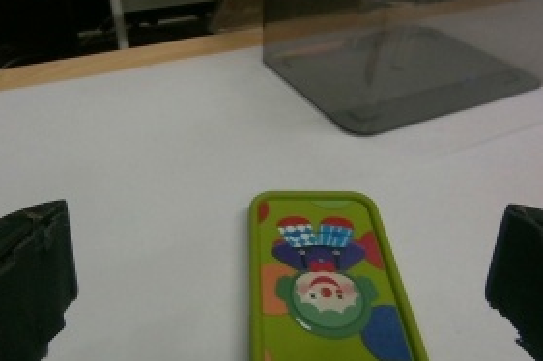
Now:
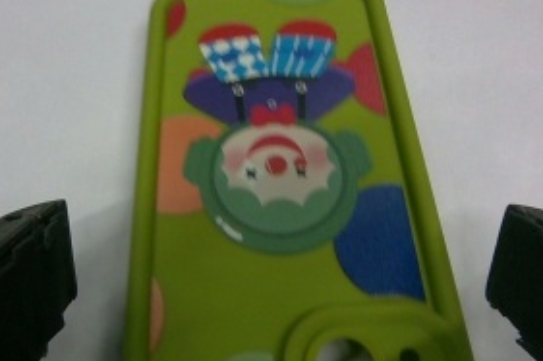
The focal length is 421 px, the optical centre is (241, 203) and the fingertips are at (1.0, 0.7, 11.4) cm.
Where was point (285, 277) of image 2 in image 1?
[335, 349]
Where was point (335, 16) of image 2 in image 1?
[352, 216]
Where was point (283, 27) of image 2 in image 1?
[323, 220]
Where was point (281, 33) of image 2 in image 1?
[322, 223]
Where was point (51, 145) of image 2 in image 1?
[191, 276]
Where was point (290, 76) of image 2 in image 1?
[330, 246]
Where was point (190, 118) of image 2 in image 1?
[276, 265]
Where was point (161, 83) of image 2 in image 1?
[258, 246]
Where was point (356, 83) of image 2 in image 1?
[366, 252]
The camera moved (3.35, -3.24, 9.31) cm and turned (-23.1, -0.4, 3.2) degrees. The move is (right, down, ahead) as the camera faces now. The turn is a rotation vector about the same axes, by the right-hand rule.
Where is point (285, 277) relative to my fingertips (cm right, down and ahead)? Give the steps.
Same point in image 1: (335, 349)
Lens distortion: small
Corrected for the turn = (335, 349) rotated by (23.1, 0.4, -3.2) degrees = (336, 169)
Shift in y = 169 − 277 = -108 px
Pixels from centre = 169 − 203 = -34 px
Depth = (focal length × move down − pixels from centre × move ahead) ÷ shift = (421 × (-3.24) − (-34) × 9.31) ÷ (-108) = (-1364.04 − (-316.54)) ÷ (-108) = -1047.5 ÷ (-108) = 9.7 cm
Right of the camera = (x − centre x) × depth ÷ focal length = (285 − 241) × 9.7 ÷ 421 = 1.0 cm
Down from the camera = (y − centre y) × depth ÷ focal length = (277 − 203) × 9.7 ÷ 421 = 1.7 cm
Offset = (right, down, depth) − fingertips = (1.0, 1.7, 9.7) − (1.0, 0.7, 11.4) = (0.0, 1.0, -1.7) cm
If I closed now, would that point be between the fingertips? yes
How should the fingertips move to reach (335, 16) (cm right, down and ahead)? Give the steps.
Same point in image 1: (352, 216)
Lens distortion: small
Corrected for the turn = (352, 216) rotated by (23.1, 0.4, -3.2) degrees = (359, 31)
Shift in x = 359 − 335 = 24 px
Pixels from centre = 359 − 241 = 118 px
Depth = (focal length × move right − pixels from centre × move ahead) ÷ shift = (421 × 3.35 − 118 × 9.31) ÷ 24 = (1410.35 − 1098.58) ÷ 24 = 311.77 ÷ 24 = 13.0 cm
Right of the camera = (x − centre x) × depth ÷ focal length = (335 − 241) × 13.0 ÷ 421 = 2.9 cm
Down from the camera = (y − centre y) × depth ÷ focal length = (16 − 203) × 13.0 ÷ 421 = -5.8 cm
Offset = (right, down, depth) − fingertips = (2.9, -5.8, 13.0) − (1.0, 0.7, 11.4) = (1.9, -6.5, 1.6) cm
If I closed now, would that point be between the fingertips? no
